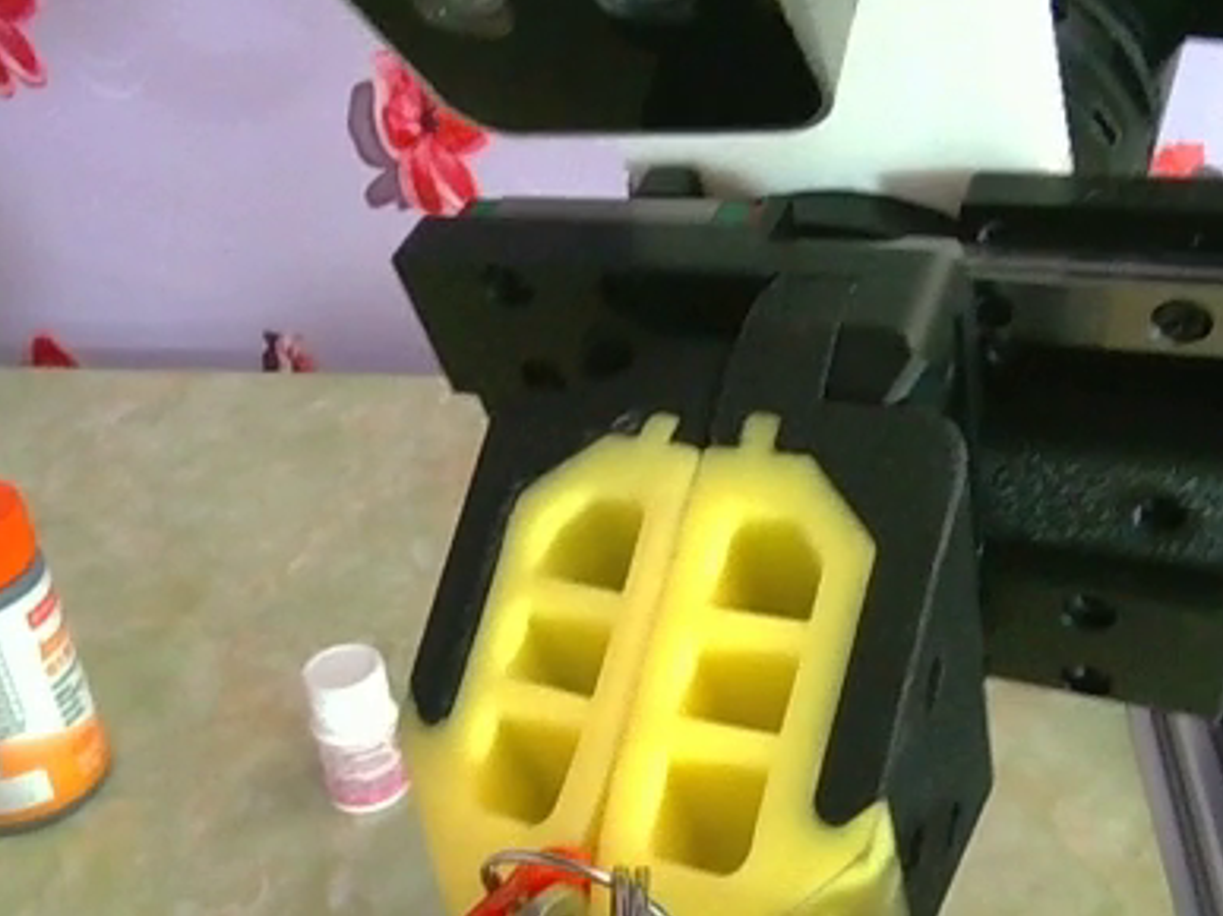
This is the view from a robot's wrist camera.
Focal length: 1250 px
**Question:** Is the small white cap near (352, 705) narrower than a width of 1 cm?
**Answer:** no

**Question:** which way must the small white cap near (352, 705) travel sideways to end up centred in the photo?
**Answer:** right

